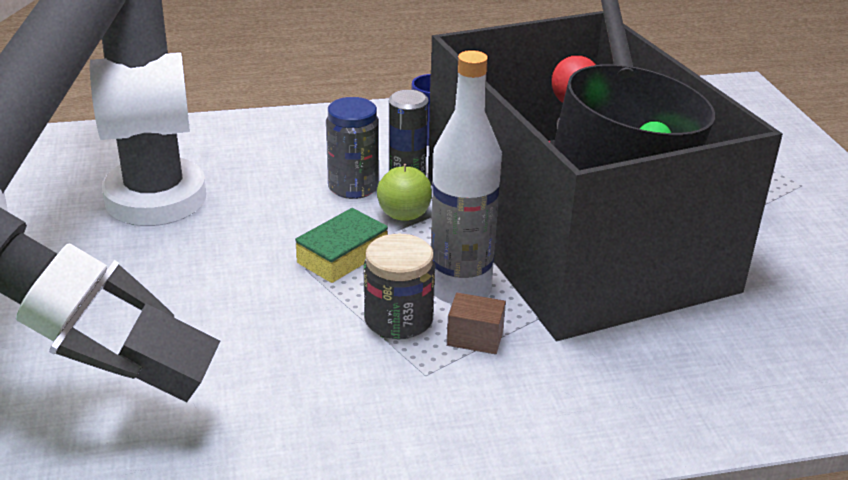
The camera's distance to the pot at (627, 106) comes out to 4.1 feet.
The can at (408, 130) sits 4.5 feet from the camera.
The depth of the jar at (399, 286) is 3.7 feet.
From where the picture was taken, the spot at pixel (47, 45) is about 3.6 feet away.
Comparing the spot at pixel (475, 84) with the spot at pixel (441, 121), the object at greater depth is the spot at pixel (441, 121).
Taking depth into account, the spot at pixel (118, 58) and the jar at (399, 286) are 1.5 feet apart.
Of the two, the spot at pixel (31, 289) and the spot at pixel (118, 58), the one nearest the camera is the spot at pixel (31, 289).
